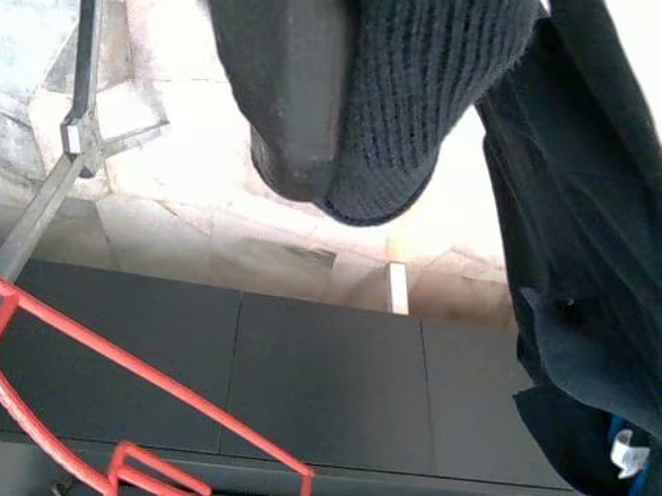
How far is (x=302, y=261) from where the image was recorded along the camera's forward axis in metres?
1.336

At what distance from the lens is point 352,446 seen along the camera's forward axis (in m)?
0.900

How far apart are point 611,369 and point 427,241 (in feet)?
3.060

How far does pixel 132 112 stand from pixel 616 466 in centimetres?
94.2

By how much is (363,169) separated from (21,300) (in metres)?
0.384

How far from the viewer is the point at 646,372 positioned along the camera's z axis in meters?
0.337

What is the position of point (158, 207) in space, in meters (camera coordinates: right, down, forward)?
(-0.395, -0.095, 1.191)

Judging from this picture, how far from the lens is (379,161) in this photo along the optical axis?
0.079 metres

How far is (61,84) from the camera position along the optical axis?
945 mm

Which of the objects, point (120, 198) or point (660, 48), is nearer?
point (660, 48)

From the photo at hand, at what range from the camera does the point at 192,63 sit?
91.1cm

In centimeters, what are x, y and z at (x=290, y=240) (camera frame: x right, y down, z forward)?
(-9.8, -2.1, 127.2)

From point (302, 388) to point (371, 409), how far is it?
0.132m

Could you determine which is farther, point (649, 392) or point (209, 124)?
point (209, 124)

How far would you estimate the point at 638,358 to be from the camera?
34.3 cm

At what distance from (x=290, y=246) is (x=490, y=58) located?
1224 millimetres

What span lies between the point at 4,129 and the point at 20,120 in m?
0.049

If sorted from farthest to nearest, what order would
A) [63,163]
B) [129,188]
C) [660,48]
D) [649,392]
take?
[129,188], [660,48], [63,163], [649,392]

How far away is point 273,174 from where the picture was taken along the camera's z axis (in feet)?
0.295

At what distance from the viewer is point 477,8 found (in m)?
0.073

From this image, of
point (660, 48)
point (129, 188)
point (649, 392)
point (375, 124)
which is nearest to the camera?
point (375, 124)

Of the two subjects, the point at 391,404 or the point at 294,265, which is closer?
the point at 391,404

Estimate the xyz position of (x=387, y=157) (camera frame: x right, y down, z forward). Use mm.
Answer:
(9, -14, 79)
